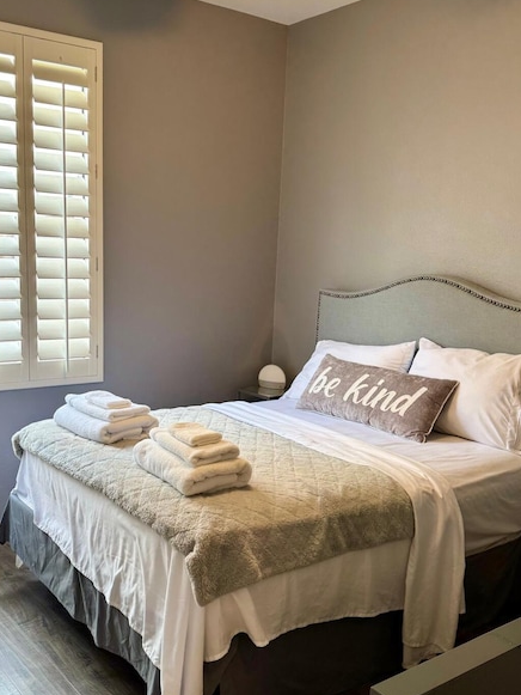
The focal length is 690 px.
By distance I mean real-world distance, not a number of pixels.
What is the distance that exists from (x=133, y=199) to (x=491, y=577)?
2.61 metres

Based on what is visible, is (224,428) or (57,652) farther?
(224,428)

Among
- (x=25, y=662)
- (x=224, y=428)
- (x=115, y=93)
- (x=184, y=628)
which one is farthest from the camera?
(x=115, y=93)

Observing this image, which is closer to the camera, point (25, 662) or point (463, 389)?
point (25, 662)

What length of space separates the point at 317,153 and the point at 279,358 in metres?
1.31

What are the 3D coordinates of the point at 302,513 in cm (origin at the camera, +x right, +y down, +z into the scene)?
(13, 52, 215)

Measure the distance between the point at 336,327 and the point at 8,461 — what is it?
1988mm

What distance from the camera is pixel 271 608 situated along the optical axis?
2067 millimetres

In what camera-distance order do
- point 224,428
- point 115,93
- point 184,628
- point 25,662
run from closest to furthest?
point 184,628, point 25,662, point 224,428, point 115,93

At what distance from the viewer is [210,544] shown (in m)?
1.93

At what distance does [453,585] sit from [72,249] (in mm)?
2431

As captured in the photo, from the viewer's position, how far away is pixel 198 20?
3975mm

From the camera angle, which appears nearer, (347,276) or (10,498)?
(10,498)

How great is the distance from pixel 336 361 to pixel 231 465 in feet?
4.79

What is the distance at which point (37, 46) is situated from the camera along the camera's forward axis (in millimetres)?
3378

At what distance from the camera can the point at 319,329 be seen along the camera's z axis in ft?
13.9

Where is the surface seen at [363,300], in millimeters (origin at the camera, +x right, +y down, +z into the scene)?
(578, -259, 3933)

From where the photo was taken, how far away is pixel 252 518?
6.80 feet

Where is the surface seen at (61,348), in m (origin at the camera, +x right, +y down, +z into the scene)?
(-1.06, 0.01, 3.61)

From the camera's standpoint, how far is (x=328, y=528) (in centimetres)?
217

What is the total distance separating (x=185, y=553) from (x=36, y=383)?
6.33 ft

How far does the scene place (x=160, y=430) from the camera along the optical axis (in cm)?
252

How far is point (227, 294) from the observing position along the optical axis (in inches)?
170
